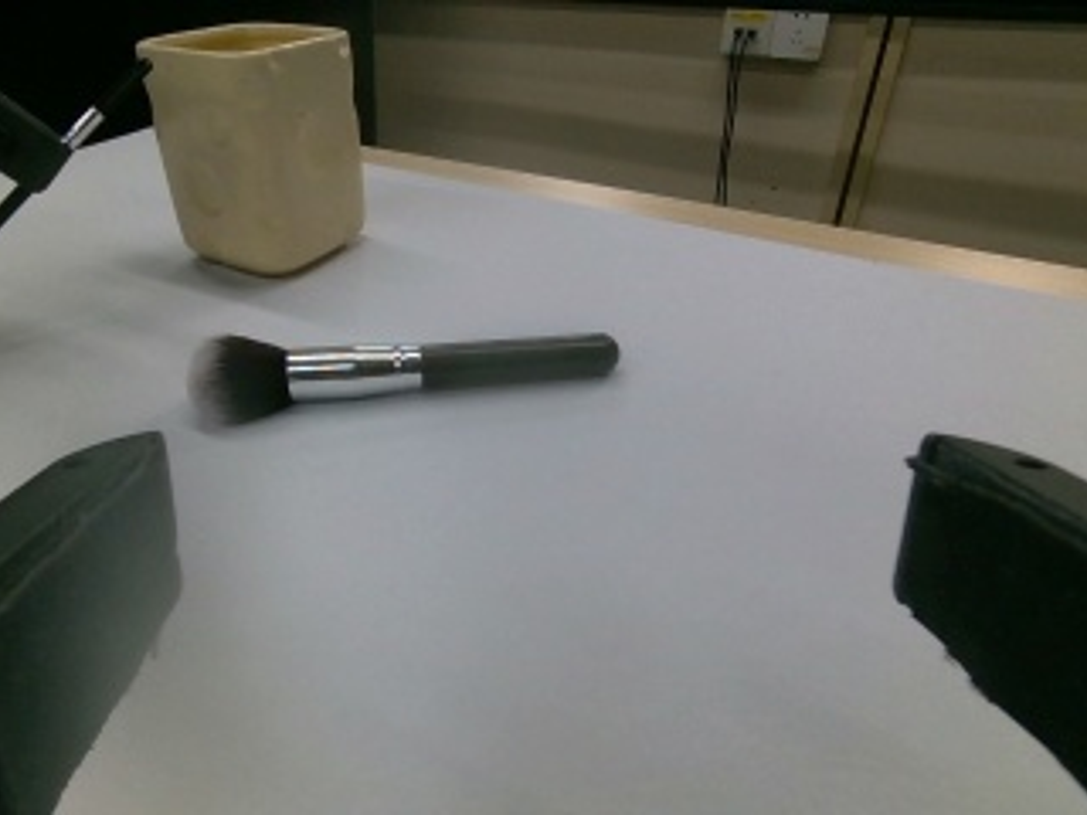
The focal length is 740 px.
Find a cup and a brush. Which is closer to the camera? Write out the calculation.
Cup: at (249, 83), depth ≈ 32.4 cm
Brush: at (256, 378), depth ≈ 27.5 cm
Depths: 27.5 < 32.4
Answer: brush
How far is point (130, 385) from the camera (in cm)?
30.3
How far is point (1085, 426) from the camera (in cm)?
26.2
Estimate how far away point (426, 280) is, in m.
0.38
